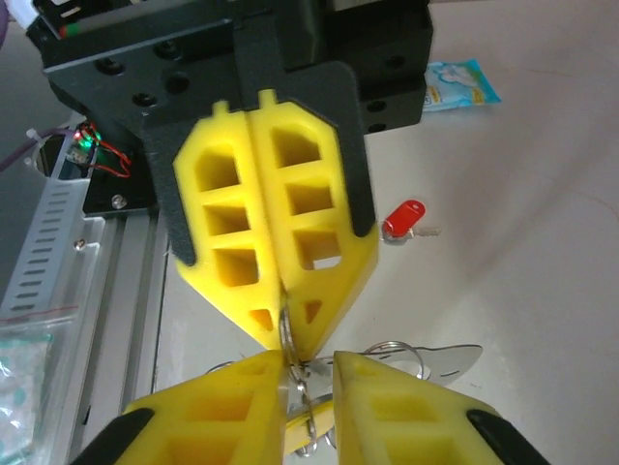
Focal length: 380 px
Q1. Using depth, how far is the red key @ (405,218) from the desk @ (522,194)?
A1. 12.3 cm.

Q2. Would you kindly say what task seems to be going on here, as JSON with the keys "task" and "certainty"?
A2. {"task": "robotic grippers appear to be handling a metal ring or a bunch of items attached to rings", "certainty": "the exact goal is not clear from one photo"}

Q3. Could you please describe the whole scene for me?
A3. Yellow gripper fingers reach in from the bottom edge towards another black and yellow robotic gripper, with metal rings and a flat silvery item between and behind them. On the pale work surface there is also a small red tag with a metal piece attached, and a light blue packet near the top right. Metal framing, some wiring with small lights and a clear plastic bag can be seen on the left.

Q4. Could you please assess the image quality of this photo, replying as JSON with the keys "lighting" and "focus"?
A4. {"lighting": "fairly dim and soft, with faint shadows on the pale surface", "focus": "slightly soft overall, but the main objects are recognisable"}

